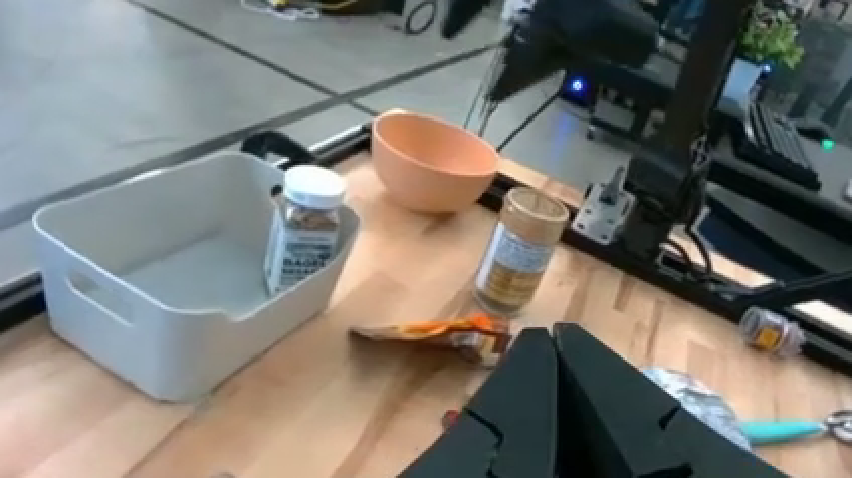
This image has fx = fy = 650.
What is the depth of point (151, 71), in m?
2.90
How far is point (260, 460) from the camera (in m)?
0.40
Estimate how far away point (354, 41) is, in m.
4.24
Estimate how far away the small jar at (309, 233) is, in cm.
47.5
